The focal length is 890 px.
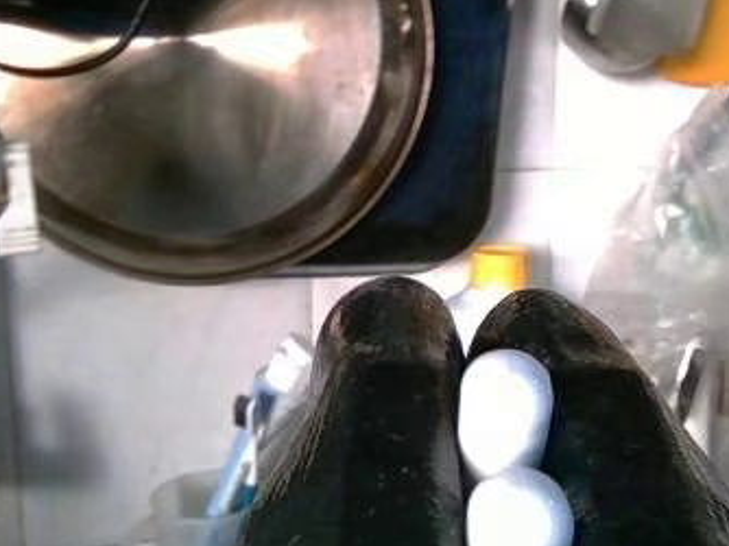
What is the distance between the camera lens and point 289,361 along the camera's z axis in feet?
1.707

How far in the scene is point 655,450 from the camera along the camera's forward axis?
0.224 feet

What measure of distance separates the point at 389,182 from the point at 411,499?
0.480 meters

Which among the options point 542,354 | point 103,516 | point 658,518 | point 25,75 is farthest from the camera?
point 103,516

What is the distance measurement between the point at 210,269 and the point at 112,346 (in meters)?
0.088

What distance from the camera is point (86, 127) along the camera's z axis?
47.0 centimetres

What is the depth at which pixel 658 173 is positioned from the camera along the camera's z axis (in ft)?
2.124

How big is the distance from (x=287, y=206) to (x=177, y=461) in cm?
20.1

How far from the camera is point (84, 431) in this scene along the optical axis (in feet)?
1.837

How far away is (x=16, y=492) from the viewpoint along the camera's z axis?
55.1 centimetres

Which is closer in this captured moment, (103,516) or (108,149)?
(108,149)

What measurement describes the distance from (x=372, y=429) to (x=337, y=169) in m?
0.433

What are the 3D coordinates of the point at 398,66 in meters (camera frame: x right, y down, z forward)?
(0.019, -0.117, 0.497)

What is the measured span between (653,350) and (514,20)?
25.6 cm

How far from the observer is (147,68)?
466 millimetres

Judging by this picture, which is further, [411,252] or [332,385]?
[411,252]

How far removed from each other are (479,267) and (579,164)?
0.148m

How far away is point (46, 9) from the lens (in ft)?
1.417

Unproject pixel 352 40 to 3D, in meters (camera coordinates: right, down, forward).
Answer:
(-0.007, -0.127, 0.478)

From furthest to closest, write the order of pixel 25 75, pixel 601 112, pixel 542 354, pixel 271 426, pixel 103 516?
pixel 601 112, pixel 103 516, pixel 271 426, pixel 25 75, pixel 542 354

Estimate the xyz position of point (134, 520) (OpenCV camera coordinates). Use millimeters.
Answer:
(-150, 161, 584)

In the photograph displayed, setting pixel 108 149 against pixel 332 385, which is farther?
pixel 108 149

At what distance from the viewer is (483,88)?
567mm
